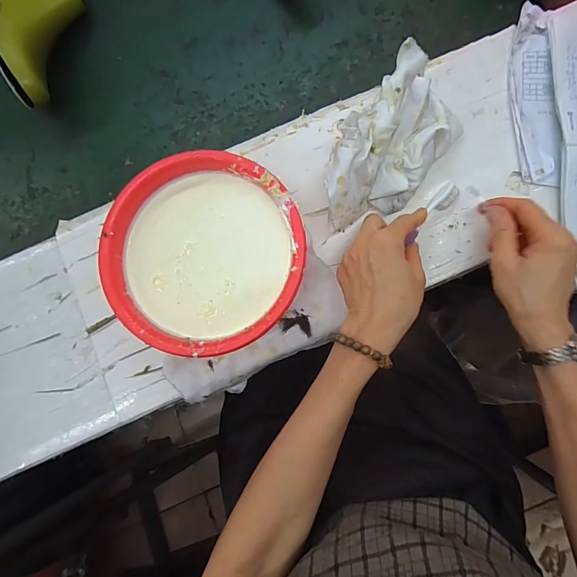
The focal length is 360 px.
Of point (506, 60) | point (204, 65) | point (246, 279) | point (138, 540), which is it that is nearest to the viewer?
point (246, 279)

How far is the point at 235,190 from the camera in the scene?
1.174 feet

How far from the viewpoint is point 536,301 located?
29.7 cm

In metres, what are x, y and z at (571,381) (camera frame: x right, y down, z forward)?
(0.242, 0.079, 0.295)

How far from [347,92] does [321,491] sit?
0.45 m

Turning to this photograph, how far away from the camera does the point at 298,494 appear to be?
0.30m

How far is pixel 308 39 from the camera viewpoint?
46.0cm

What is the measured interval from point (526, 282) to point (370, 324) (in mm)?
142

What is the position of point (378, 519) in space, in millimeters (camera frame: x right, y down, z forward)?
(71, 178, 282)

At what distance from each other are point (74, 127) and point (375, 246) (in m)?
0.44

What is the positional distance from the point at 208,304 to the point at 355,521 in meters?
0.22

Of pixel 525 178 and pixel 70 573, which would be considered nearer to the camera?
pixel 525 178

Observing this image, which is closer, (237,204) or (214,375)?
(237,204)

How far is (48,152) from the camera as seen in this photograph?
490mm

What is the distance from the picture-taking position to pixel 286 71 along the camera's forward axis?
1.502ft

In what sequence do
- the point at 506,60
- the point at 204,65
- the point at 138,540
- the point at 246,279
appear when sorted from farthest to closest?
the point at 138,540 > the point at 204,65 > the point at 506,60 > the point at 246,279

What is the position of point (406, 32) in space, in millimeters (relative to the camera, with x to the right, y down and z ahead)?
(155, -337, 443)

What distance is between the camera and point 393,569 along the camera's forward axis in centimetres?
25.2

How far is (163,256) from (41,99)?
296 mm

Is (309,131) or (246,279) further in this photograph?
(309,131)

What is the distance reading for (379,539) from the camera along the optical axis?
26.9cm

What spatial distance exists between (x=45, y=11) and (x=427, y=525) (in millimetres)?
712

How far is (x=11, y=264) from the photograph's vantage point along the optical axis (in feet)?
1.43
